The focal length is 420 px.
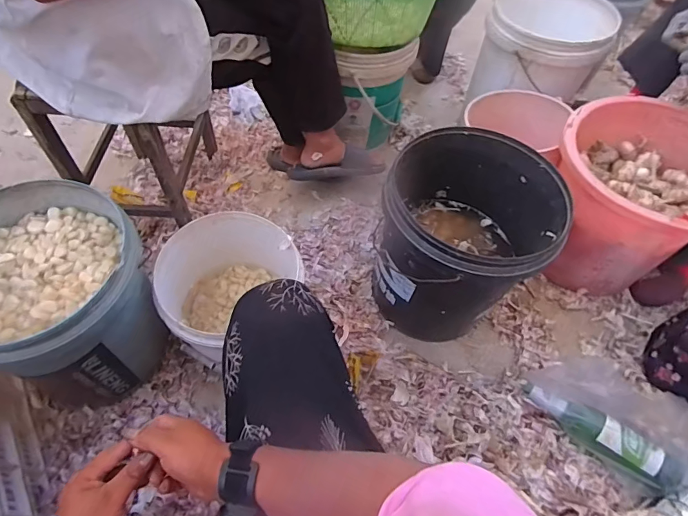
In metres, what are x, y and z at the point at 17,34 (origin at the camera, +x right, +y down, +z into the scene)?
(-0.477, -0.325, 0.577)

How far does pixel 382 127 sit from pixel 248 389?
0.934 metres

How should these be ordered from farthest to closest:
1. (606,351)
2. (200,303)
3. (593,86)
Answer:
(593,86), (606,351), (200,303)

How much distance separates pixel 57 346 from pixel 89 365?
0.371 ft

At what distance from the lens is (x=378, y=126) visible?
1.201m

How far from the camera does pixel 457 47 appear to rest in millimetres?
1619

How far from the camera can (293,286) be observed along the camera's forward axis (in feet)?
1.659

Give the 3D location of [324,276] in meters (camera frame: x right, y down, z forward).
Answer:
(-0.050, 0.044, 1.009)

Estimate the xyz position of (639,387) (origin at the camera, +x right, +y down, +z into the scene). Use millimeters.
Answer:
(587, 260, 901)

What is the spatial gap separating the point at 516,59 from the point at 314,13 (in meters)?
0.558

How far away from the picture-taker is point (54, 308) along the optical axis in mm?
623

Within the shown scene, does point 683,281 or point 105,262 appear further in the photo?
point 683,281

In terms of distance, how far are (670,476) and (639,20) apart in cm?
185.9

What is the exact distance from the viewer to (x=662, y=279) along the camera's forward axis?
3.542ft

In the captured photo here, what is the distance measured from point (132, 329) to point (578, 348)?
3.051 ft

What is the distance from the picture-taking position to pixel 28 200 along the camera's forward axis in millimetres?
683

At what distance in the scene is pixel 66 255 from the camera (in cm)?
66.1

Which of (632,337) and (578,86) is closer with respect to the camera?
(632,337)

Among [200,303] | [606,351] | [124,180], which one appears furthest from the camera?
[124,180]

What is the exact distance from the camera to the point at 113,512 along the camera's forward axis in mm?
381

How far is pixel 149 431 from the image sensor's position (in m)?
0.415

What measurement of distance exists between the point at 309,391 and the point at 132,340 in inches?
17.51

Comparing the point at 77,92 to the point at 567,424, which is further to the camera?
the point at 567,424
